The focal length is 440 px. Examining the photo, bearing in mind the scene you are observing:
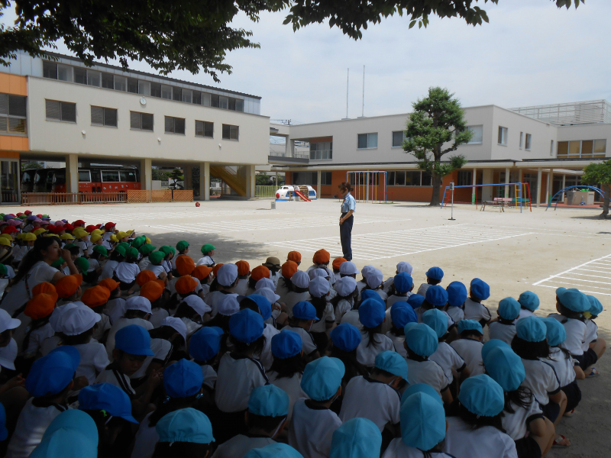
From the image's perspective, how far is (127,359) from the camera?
2.79 m

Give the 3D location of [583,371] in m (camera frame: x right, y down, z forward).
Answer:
(2.43, 1.25, 3.84)

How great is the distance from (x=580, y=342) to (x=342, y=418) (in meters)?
2.36

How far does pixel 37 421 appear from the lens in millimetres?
2062

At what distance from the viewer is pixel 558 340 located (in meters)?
3.11

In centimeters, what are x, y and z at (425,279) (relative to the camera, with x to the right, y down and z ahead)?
(204, 86, 745)

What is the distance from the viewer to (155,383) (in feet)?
9.25

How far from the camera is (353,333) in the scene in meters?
2.86

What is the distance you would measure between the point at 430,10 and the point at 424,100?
26534 millimetres

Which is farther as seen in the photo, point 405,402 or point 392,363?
point 392,363

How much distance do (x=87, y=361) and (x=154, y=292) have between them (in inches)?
41.8

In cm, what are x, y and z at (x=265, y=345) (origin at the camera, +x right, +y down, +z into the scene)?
(-30, 86, 325)

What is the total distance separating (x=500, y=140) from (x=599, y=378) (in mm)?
33690

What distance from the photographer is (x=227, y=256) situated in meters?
9.41

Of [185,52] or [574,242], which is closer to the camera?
[185,52]

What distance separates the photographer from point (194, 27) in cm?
747

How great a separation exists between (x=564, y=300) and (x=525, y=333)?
1.09 metres

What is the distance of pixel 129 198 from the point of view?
3016 centimetres

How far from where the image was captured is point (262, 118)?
37.3m

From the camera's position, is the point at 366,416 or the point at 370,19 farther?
the point at 370,19

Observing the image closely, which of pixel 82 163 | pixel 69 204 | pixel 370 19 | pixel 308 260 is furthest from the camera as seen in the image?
pixel 82 163

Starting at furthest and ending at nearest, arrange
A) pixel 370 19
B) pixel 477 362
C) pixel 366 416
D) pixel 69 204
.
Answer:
pixel 69 204
pixel 370 19
pixel 477 362
pixel 366 416

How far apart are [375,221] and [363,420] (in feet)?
56.2
